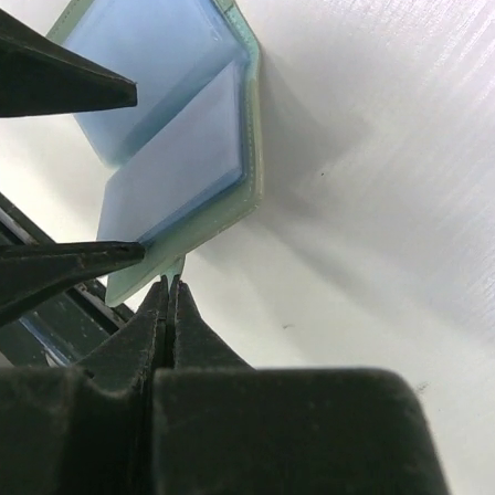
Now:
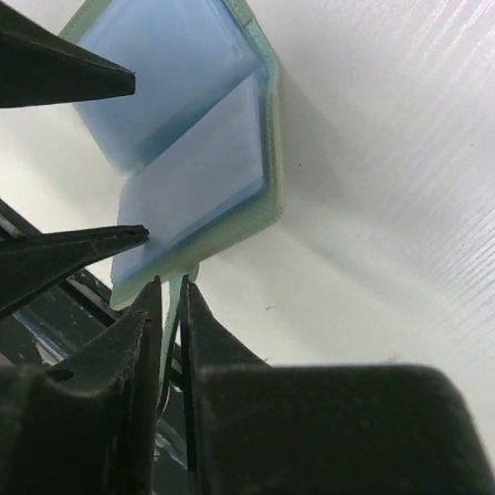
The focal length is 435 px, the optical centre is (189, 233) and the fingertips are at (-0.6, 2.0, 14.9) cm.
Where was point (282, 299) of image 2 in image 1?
[287, 317]
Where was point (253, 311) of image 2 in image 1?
[258, 326]
